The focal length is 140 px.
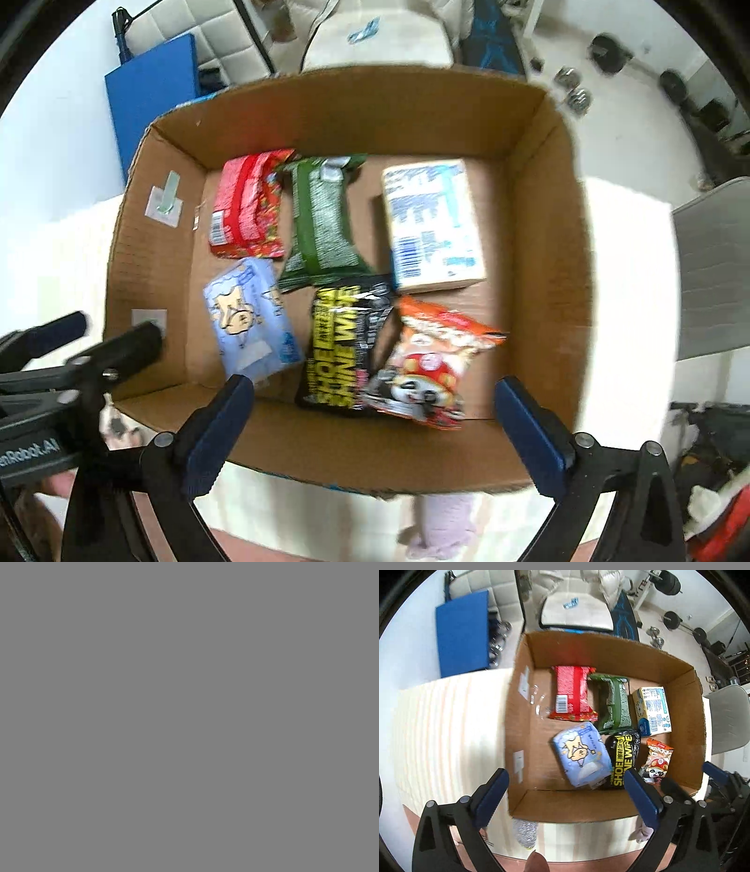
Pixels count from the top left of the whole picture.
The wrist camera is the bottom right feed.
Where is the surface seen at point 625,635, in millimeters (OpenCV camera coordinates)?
(466, -708, 868)

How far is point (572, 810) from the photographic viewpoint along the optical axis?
0.155 meters

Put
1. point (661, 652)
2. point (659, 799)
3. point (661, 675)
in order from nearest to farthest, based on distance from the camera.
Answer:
point (659, 799), point (661, 652), point (661, 675)

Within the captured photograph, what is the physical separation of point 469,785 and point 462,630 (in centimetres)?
58.7

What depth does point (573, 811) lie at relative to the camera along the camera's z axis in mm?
154

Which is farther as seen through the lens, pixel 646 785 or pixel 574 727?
pixel 574 727

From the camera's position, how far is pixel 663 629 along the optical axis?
1.062 meters

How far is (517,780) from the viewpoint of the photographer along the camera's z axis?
16.8 cm

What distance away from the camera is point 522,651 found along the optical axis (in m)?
0.160

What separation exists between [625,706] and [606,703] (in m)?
0.030

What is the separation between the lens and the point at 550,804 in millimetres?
171

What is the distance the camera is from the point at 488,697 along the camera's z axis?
24.1cm

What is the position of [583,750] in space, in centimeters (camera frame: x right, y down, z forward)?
(2.7, 3.3, 21.0)

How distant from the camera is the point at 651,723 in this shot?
204mm

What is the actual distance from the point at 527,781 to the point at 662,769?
22.8 cm

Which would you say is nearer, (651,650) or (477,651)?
(651,650)

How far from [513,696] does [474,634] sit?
1.740 ft
